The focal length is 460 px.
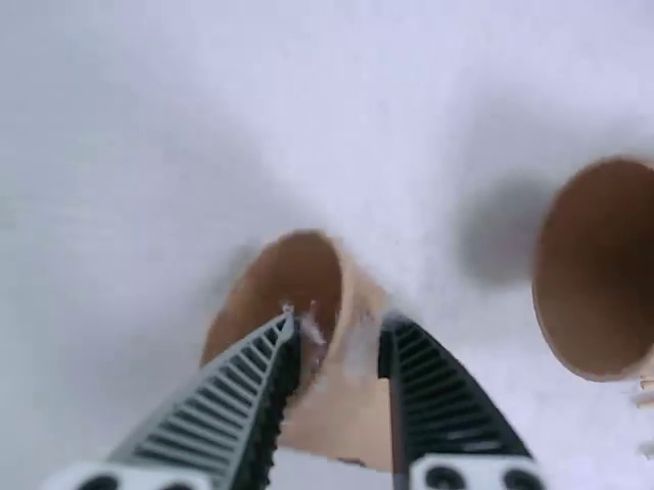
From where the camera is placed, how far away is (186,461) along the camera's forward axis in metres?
0.081

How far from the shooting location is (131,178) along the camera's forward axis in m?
0.188

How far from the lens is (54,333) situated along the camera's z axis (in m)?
0.214

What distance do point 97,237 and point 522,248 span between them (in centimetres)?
17.8

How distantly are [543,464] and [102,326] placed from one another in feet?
0.715

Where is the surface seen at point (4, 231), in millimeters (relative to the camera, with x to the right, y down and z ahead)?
(-138, -6, 198)

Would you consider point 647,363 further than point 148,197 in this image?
No

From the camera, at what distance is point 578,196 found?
169 millimetres

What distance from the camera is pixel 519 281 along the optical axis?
19.5cm

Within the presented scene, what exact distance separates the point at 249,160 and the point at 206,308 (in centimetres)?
7.0

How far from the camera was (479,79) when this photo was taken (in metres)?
0.170

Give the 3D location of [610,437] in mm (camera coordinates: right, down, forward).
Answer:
(133, 90, 216)

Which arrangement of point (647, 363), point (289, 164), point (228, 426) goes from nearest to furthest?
1. point (228, 426)
2. point (647, 363)
3. point (289, 164)

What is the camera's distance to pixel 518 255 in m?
0.192

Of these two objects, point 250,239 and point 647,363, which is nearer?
point 647,363

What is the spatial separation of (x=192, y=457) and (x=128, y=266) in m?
0.137

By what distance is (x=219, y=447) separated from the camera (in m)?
0.084
